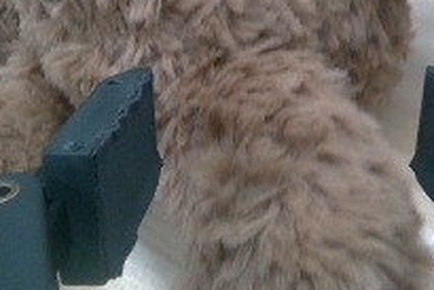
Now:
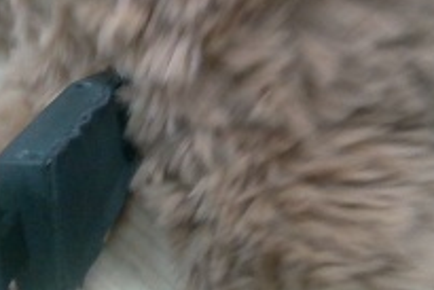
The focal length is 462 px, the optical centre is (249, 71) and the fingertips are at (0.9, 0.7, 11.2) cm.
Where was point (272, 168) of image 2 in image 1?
[211, 70]
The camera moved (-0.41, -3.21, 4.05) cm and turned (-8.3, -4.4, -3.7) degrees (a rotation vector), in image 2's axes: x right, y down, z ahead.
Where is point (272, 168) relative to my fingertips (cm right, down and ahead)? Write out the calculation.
Same point in image 1: (211, 70)
Lens distortion: small
Corrected for the turn = (211, 70) rotated by (8.3, 4.4, 3.7) degrees = (249, 1)
Shift in y = 1 - 168 = -167 px
Pixels from centre = 1 - 71 = -70 px
Depth = (focal length · move down - pixels from centre · move ahead) / shift = (462 · (-3.21) - (-70) · 4.05) / (-167) = (-1483.02 - (-283.5)) / (-167) = -1199.52 / (-167) = 7.2 cm
Right of the camera = (x - centre x) · depth / focal length = (272 - 249) · 7.2 / 462 = 0.4 cm
Down from the camera = (y - centre y) · depth / focal length = (168 - 71) · 7.2 / 462 = 1.5 cm
Offset = (right, down, depth) - fingertips = (0.4, 1.5, 7.2) - (0.9, 0.7, 11.2) = (-0.5, 0.8, -4.0) cm
Is that point where the fingertips would close? maybe
